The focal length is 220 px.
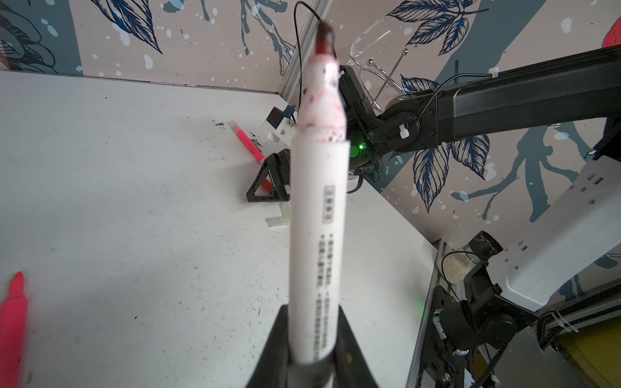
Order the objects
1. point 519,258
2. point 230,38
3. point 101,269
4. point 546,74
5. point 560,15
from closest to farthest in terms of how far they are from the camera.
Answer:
point 546,74 < point 101,269 < point 519,258 < point 560,15 < point 230,38

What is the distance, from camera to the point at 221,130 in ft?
1.624

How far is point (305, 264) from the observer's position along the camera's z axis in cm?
5.5

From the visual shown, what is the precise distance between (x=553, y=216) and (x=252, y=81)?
767 millimetres

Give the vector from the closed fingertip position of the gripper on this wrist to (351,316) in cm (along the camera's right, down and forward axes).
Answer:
(6.7, 13.4, 24.7)

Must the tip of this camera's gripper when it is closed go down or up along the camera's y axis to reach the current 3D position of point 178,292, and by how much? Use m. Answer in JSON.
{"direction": "down", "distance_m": 0.060}

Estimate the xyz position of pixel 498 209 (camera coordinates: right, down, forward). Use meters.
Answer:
(0.487, 0.049, 0.562)

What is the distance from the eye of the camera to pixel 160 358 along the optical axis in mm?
209

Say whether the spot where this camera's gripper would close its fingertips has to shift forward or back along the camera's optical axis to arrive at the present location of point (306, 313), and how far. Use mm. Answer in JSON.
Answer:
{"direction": "back", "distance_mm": 37}

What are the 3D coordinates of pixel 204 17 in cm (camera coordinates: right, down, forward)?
(-24.9, -37.9, 51.7)

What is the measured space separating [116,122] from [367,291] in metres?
0.509

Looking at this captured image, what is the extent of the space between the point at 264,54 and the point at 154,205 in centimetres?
57.7

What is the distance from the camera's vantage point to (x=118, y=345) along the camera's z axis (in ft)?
0.660

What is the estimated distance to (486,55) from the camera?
0.496 meters

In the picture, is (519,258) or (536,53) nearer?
(519,258)

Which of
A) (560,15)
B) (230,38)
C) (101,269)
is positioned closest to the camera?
(101,269)

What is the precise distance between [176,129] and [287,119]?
0.766 feet

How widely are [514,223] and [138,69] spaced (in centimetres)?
95.9

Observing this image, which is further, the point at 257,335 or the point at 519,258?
the point at 519,258

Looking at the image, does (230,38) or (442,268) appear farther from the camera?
(230,38)

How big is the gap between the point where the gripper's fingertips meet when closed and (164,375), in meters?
0.205

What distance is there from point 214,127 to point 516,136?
69.0 cm

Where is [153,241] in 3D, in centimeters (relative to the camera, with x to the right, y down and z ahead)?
(-19.5, 6.1, 27.4)

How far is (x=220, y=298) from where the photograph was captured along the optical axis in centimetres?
26.8

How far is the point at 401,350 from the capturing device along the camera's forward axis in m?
0.343

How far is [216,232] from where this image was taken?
32.3cm

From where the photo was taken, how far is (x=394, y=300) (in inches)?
15.97
